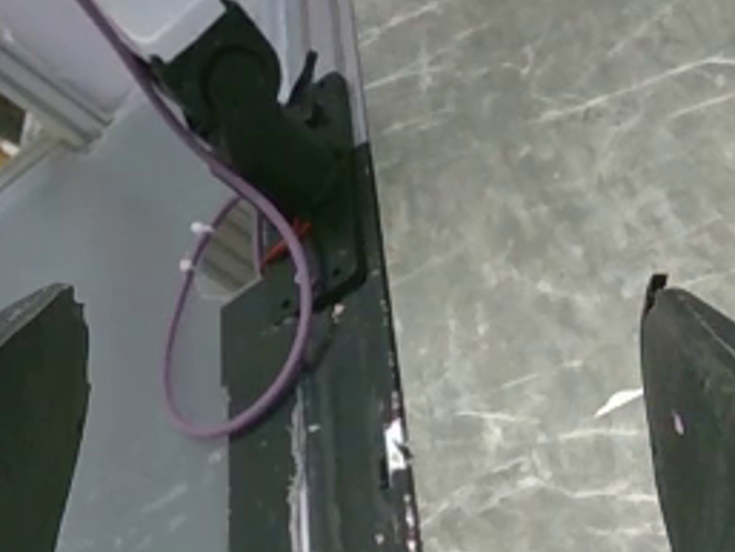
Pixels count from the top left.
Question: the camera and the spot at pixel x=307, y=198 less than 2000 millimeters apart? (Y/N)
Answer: Y

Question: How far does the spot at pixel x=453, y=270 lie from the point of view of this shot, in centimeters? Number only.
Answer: 61.8

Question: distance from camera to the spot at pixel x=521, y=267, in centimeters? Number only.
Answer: 58.5

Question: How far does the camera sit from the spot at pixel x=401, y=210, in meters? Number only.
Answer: 0.676

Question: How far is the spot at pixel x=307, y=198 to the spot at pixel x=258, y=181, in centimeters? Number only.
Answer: 3.6

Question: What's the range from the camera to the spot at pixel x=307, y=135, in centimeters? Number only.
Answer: 70.1

